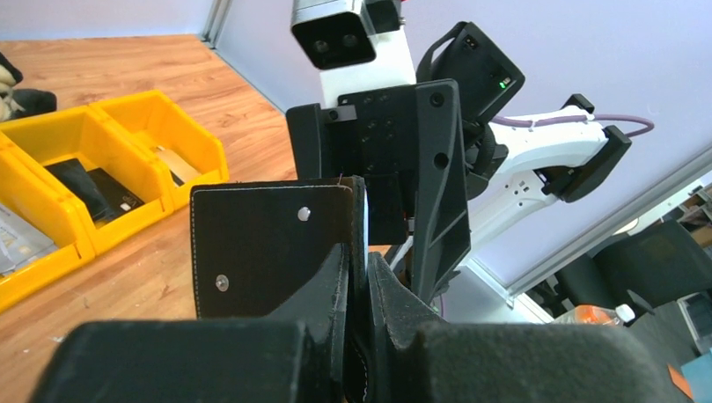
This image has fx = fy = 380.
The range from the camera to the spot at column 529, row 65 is 73.8 centimetres.
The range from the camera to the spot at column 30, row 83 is 59.4 centimetres.
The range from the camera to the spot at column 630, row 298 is 199.9 centimetres.
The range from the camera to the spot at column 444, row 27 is 77.9 centimetres.
